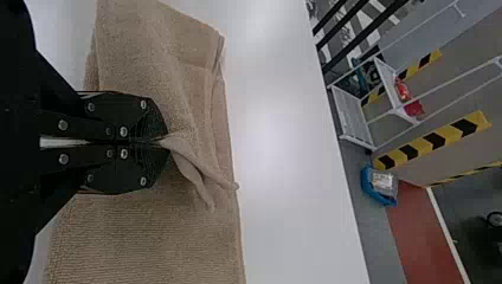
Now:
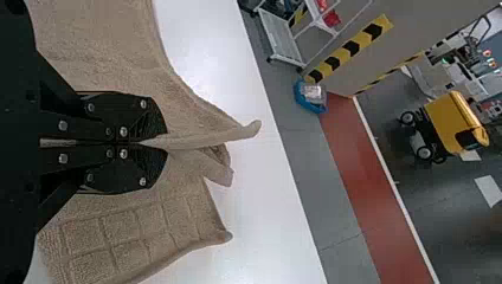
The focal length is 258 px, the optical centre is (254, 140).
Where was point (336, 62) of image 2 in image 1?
[414, 152]
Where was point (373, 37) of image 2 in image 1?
[464, 133]
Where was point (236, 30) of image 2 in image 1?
[335, 181]
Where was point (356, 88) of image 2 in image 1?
[434, 179]
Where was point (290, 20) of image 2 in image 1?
[363, 99]
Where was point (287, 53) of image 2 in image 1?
[357, 135]
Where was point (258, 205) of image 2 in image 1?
out of view
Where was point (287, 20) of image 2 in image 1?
[359, 99]
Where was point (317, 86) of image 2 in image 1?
[389, 176]
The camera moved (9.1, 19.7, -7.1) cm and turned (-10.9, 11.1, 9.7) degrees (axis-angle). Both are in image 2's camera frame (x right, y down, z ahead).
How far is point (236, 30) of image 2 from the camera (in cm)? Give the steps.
Match in image 1: (335, 181)
Lens distortion: small
Corrected for the turn = (335, 181) rotated by (10.9, -11.1, -9.7) degrees = (284, 122)
Disparity in y = 122 − 30 = 92 px
Pixels from centre = 122 − 140 = -18 px
Depth = (focal length × move down − pixels from centre × move ahead) ÷ disparity = (258 × 19.7 − (-18) × (-7.1)) ÷ 92 = (5082.6 − 127.8) ÷ 92 = 4954.8 ÷ 92 = 53.9 cm
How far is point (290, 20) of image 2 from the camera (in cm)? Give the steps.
Match in image 1: (363, 99)
Lens distortion: small
Corrected for the turn = (363, 99) rotated by (10.9, -11.1, -9.7) degrees = (300, 37)
Disparity in y = 37 − 20 = 17 px
Pixels from centre = 37 − 140 = -103 px
Depth = (focal length × move down − pixels from centre × move ahead) ÷ disparity = (258 × 19.7 − (-103) × (-7.1)) ÷ 17 = (5082.6 − 731.3) ÷ 17 = 4351.3 ÷ 17 = 256.0 cm
